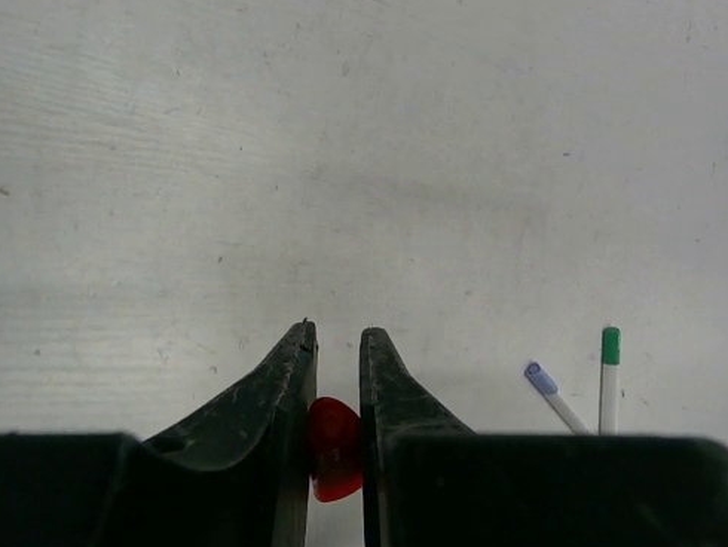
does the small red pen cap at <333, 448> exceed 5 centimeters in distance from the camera Yes.
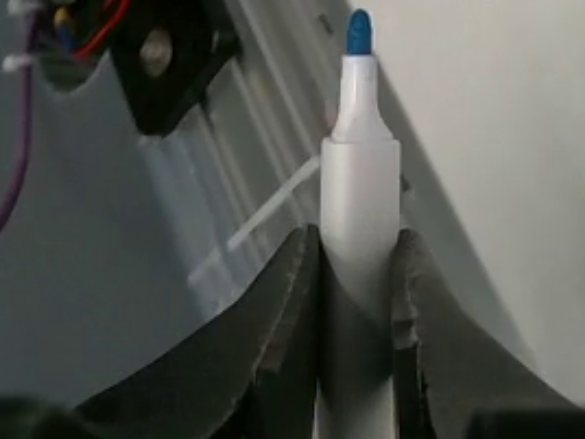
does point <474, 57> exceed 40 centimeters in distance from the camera No.
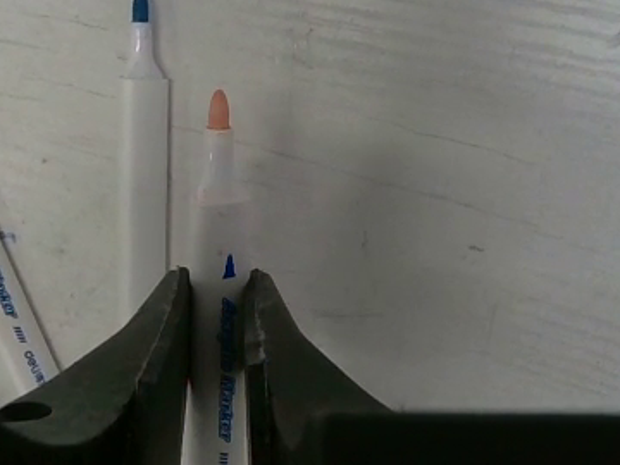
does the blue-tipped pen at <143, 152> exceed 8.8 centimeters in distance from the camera Yes.
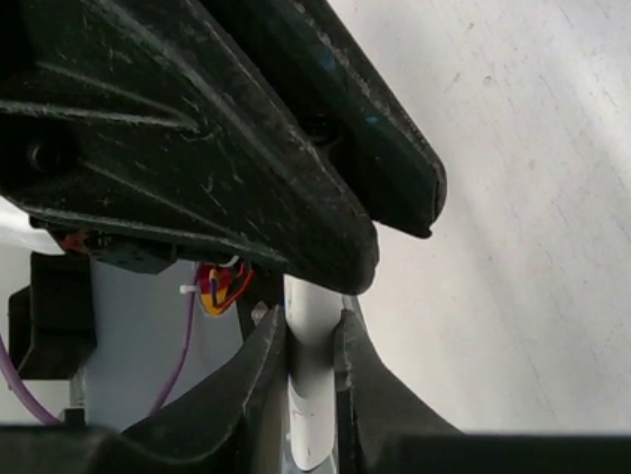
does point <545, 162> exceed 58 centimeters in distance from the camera No.
